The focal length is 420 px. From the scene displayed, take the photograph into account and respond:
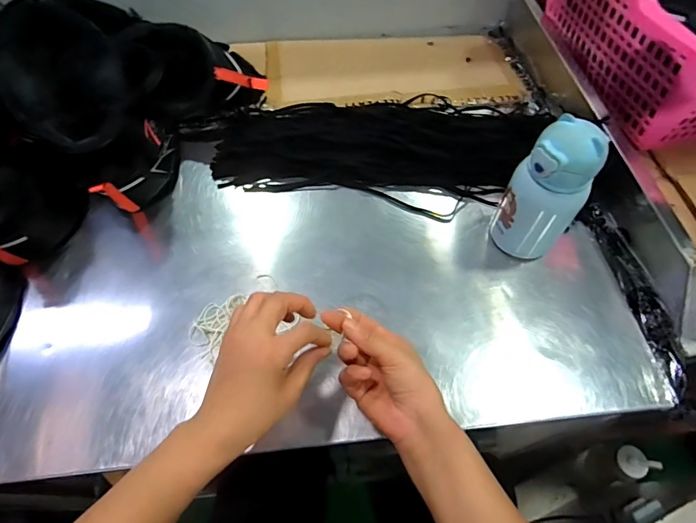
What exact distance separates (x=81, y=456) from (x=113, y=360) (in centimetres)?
10.2

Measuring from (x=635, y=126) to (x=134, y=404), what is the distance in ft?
2.40

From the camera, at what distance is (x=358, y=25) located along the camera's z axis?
2.917 ft

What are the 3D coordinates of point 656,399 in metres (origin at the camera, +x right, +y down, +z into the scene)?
(0.335, 0.150, 0.463)

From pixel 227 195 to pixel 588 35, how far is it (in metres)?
0.57

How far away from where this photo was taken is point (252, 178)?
0.62 m

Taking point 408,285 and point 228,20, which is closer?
point 408,285

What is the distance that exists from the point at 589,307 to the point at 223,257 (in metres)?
0.47

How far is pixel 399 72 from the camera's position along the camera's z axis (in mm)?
738

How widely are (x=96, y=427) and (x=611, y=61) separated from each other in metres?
0.79

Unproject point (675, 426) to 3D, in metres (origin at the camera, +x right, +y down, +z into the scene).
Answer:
(0.866, 0.438, 1.131)

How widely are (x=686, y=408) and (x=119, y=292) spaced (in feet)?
4.57

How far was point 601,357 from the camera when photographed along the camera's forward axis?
50.0 cm

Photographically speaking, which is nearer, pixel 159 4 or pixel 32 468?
pixel 32 468

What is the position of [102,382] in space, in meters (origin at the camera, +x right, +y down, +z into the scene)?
(-0.277, 0.137, 0.474)

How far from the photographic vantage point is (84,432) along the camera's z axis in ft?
1.46

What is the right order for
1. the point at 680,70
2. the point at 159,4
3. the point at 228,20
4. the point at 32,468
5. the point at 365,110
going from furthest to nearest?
the point at 228,20, the point at 159,4, the point at 365,110, the point at 680,70, the point at 32,468

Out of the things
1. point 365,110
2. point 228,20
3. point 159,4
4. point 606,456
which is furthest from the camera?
point 606,456

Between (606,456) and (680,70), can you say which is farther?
(606,456)

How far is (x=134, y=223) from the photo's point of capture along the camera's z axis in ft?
1.93

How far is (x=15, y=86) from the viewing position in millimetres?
473

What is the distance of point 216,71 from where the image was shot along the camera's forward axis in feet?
1.93

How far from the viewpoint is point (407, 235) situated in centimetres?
57.1
